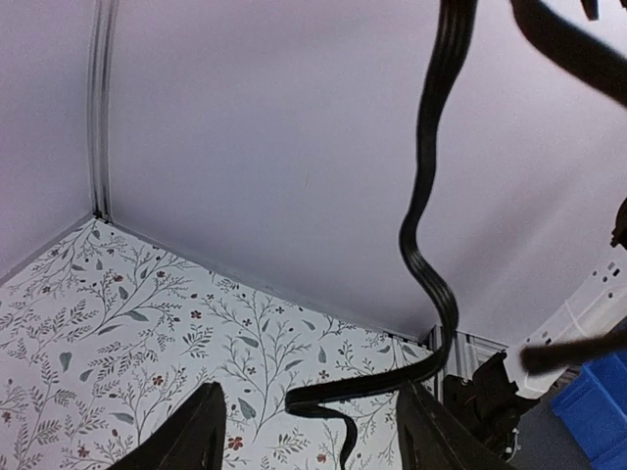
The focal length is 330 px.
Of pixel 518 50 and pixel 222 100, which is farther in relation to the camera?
pixel 222 100

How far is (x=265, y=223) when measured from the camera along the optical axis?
1.855 feet

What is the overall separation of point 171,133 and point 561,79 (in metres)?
0.616

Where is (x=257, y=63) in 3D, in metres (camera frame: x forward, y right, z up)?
(0.438, -0.077, 0.242)

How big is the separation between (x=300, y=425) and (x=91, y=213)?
1.924 ft

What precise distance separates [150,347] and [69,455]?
19.0 cm

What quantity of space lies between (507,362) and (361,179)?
32.4 centimetres

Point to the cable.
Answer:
(409, 241)

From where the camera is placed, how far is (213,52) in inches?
17.42

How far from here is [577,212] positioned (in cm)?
42.1

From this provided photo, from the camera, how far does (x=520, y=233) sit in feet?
1.523

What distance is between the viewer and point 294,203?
1.750ft

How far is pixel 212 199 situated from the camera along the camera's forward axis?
22.32 inches

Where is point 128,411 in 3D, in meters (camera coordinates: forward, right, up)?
(0.319, -0.217, -0.217)

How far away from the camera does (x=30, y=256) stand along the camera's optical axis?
1.485ft

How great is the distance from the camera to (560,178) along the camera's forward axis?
1.331ft

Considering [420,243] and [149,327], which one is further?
[420,243]
